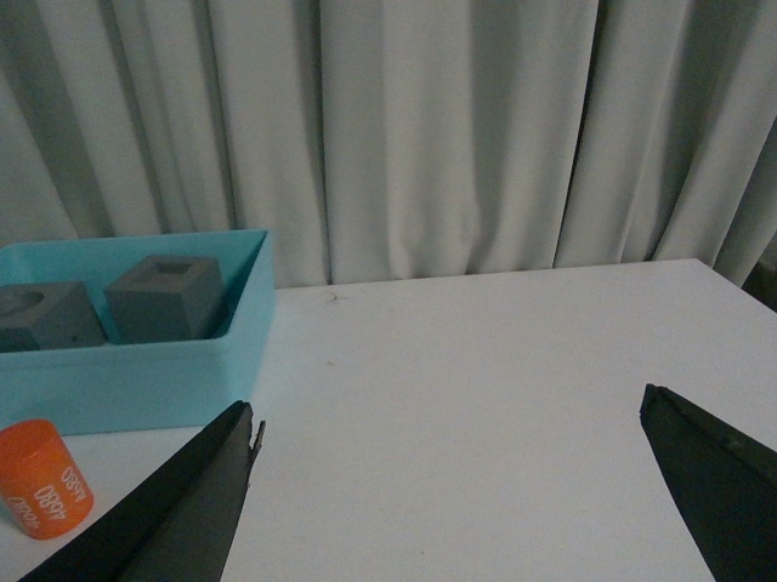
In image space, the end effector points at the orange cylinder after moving down.
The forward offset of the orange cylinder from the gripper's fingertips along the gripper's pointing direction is 6 inches.
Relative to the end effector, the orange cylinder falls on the left.
